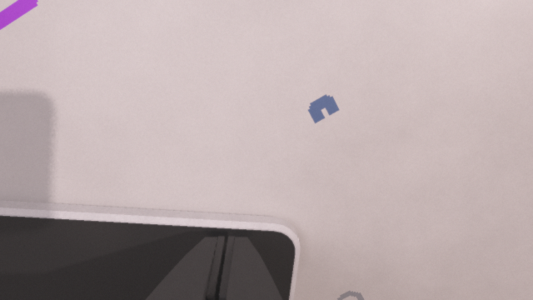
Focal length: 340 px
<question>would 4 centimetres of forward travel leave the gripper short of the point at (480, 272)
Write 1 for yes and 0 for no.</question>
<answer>0</answer>
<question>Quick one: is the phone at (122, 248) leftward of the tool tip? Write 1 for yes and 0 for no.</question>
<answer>1</answer>
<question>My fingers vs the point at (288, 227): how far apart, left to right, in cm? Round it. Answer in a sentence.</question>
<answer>The lateral move that lines the hand up with the point at (288, 227) is 2 centimetres right.</answer>
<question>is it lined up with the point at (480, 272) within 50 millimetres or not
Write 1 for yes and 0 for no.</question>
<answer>0</answer>
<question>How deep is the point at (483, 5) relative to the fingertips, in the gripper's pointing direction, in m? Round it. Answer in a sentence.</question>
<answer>The remaining forward travel before the fingers are even with the point at (483, 5) is 0.02 metres.</answer>
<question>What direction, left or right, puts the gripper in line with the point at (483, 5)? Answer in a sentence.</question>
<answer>In the photo, the point at (483, 5) is found to the right of the gripper.</answer>
